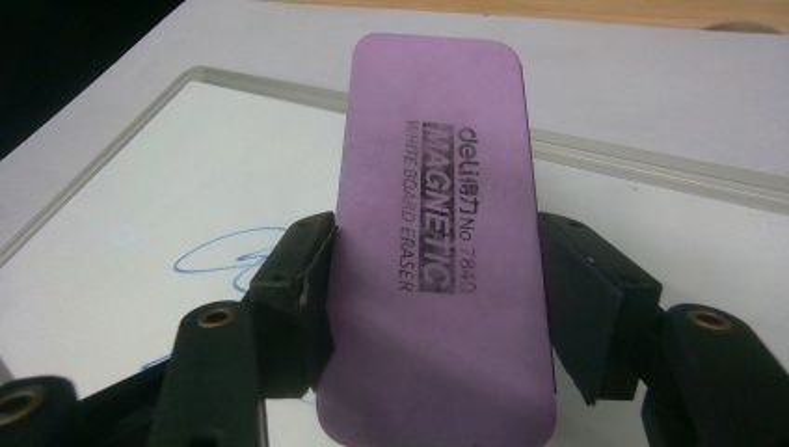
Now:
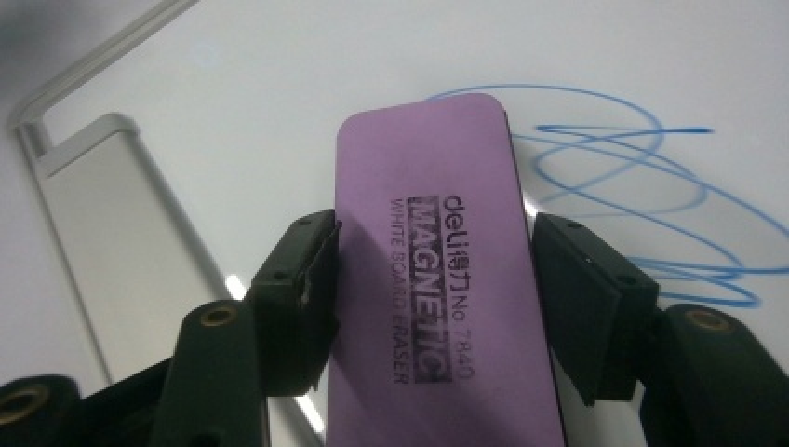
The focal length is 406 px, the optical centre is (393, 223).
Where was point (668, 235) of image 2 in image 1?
hidden
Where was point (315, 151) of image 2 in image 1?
[114, 315]
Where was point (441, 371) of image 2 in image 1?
moved
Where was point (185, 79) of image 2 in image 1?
[29, 290]
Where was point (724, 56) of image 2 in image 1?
[334, 185]
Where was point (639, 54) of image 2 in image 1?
[294, 195]
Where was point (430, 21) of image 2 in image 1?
[185, 205]
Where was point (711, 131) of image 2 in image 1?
hidden
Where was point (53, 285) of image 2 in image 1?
out of view
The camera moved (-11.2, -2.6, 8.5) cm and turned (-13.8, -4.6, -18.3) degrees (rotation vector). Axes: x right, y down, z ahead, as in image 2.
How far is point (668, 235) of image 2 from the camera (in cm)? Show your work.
Same point in image 1: hidden, so can't triangulate
Depth ≈ 11.8 cm
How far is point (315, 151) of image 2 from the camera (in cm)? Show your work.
Same point in image 1: (114, 315)
Lens distortion: small
Corrected for the turn = (114, 315) rotated by (13.8, 4.6, 18.3) degrees = (160, 133)
Disparity in x = 160 - 315 = -155 px
Pixels from centre = 160 - 393 = -233 px
Depth = (focal length * move right - pixels from centre * move ahead) / disparity = (406 * (-11.2) - (-233) * 8.5) / (-155) = (-4547.2 - (-1980.5)) / (-155) = -2566.7 / (-155) = 16.6 cm
